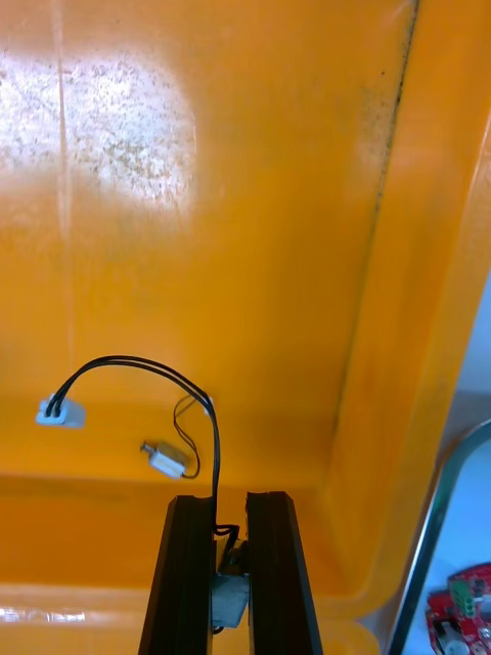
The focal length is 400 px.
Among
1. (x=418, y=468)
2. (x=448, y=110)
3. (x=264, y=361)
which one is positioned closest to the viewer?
(x=448, y=110)

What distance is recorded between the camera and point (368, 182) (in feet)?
0.64

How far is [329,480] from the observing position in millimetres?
245

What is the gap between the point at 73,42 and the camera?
17.3 centimetres

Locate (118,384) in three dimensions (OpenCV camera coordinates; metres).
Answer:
(-0.066, 0.037, 0.225)

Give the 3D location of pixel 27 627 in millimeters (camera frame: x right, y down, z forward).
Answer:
(-100, 149, 191)

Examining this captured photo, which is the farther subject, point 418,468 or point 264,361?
point 264,361

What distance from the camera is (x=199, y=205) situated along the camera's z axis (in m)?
0.20

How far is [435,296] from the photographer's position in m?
0.15

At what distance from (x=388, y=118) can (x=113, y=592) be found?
25.6 cm

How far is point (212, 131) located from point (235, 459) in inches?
7.13

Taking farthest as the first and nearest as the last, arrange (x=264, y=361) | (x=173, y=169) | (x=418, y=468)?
(x=264, y=361) > (x=173, y=169) > (x=418, y=468)

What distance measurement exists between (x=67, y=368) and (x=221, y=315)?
0.09 m

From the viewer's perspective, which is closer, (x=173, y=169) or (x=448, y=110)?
(x=448, y=110)

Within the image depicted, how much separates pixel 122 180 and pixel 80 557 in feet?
0.61

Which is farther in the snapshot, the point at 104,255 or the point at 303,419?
the point at 303,419

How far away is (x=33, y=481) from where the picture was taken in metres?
0.24

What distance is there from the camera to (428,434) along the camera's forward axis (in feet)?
0.54

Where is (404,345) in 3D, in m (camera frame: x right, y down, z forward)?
(0.071, 0.012, 0.168)

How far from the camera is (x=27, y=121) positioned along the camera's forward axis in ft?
0.60

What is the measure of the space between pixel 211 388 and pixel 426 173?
0.15 metres

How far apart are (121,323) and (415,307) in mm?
144

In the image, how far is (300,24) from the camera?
174mm
